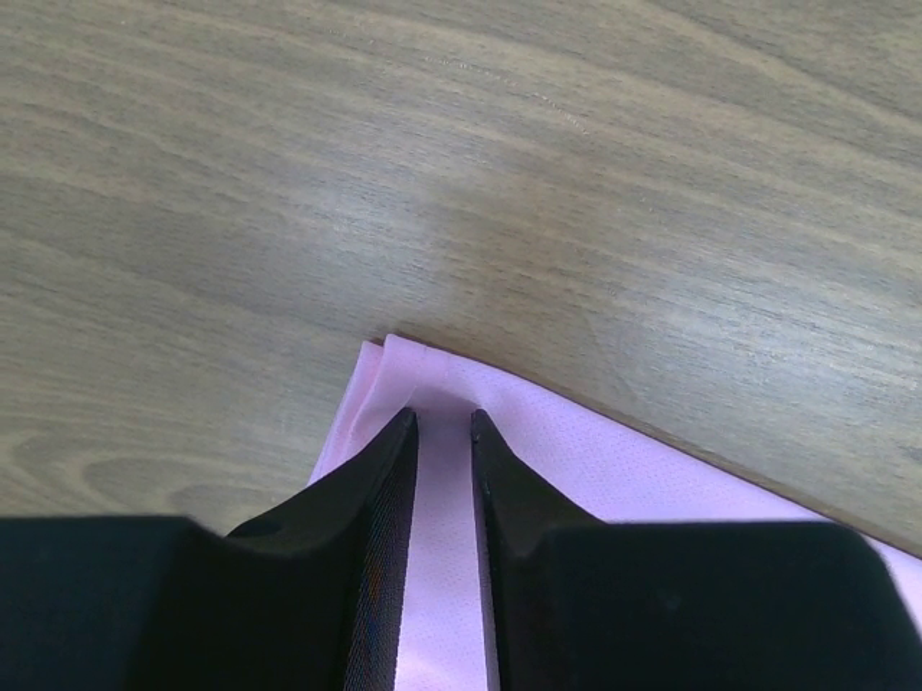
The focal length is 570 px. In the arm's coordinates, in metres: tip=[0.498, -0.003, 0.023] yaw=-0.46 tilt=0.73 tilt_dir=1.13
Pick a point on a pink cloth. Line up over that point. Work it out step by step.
Pink cloth: at (620, 474)
Spot straight below the gripper: (441, 421)
Error right in the image ≈ 0.049 m
Error up in the image ≈ -0.015 m
Image right, in the arm's axes = (cos(yaw), sin(yaw)) = (cos(-0.46), sin(-0.46)) = (0.896, -0.444)
Image up, in the arm's axes = (-sin(yaw), cos(yaw)) = (0.444, 0.896)
Move = error right · image right + error up · image up = 0.049 · (0.896, -0.444) + (-0.015) · (0.444, 0.896) = (0.037, -0.035) m
Target = tip + move = (0.498, -0.003) + (0.037, -0.035) = (0.535, -0.038) m
Length of the move = √(0.037² + (-0.035)²) = 0.051 m
Lined up to begin with (within 0.02 m)? 0.051 ≥ 0.02, so no
